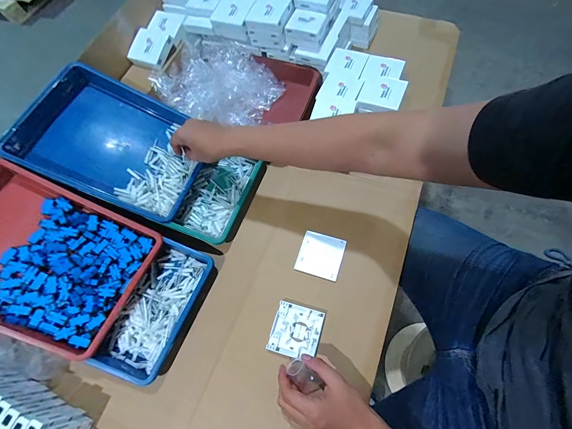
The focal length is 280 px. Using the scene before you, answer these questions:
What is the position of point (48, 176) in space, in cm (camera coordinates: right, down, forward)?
(-42.3, -6.8, 52.7)

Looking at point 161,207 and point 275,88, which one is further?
point 275,88

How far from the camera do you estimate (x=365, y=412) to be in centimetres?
40.1

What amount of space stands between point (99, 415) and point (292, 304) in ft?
1.26

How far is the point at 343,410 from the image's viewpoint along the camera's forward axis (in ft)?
1.32

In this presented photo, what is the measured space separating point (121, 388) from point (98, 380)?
48mm

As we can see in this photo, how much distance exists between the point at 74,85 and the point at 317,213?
55.4 cm

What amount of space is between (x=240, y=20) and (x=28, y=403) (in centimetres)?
83.5

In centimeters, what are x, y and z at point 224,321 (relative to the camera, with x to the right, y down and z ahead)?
(-11.7, 21.0, 55.1)

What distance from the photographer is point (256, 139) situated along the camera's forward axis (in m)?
0.47

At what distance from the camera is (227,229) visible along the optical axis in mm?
592

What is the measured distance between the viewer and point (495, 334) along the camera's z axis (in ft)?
1.22

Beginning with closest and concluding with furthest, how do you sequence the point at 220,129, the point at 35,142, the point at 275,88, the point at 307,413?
the point at 307,413, the point at 220,129, the point at 35,142, the point at 275,88

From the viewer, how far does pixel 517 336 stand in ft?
1.12

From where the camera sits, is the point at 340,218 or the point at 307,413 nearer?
the point at 307,413

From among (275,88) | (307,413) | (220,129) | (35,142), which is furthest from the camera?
(275,88)

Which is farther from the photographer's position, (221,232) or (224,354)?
(221,232)

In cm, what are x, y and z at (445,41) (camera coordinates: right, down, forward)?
(47.9, -51.6, 80.7)

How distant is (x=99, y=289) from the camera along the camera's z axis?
0.52m

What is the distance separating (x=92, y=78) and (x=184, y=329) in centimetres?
53.9

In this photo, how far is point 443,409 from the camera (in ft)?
1.33

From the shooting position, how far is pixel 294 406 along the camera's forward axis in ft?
1.35

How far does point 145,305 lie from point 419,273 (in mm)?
534
